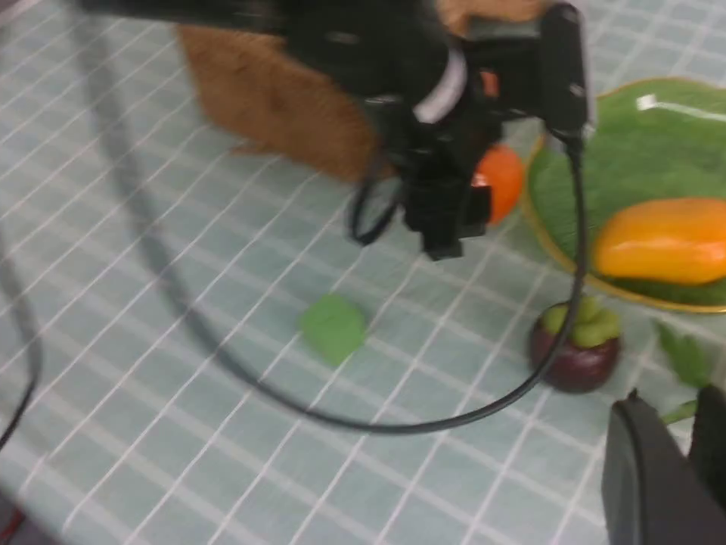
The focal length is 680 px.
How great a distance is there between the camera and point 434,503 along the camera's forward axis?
1.448 ft

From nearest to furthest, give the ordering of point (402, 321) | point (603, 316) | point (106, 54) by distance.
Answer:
point (603, 316) → point (402, 321) → point (106, 54)

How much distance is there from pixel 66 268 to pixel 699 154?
1.856ft

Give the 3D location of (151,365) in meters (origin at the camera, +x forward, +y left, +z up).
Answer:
(0.546, 0.164, -0.073)

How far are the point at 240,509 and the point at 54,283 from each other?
28.5cm

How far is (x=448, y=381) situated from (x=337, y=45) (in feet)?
0.908

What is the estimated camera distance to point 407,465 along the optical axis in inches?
18.11

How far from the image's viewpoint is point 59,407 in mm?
537

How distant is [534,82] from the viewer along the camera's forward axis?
35.7 centimetres

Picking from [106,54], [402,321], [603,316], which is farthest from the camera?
[106,54]

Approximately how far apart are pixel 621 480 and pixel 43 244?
653mm

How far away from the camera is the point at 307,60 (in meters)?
0.297

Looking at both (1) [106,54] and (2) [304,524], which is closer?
(2) [304,524]

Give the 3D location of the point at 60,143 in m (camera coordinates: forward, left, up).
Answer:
(0.744, 0.316, 0.135)

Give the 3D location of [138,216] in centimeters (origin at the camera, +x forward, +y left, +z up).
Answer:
(65.3, 20.8, 5.1)

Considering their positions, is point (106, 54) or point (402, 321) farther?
point (106, 54)

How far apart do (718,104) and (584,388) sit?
300 mm

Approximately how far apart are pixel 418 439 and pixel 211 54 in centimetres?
38.4

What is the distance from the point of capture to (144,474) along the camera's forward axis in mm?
489

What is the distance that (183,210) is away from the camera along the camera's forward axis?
0.651 metres

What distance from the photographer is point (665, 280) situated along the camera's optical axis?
48.4 centimetres

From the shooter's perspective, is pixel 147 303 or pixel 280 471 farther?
pixel 147 303

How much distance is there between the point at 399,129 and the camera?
1.152ft
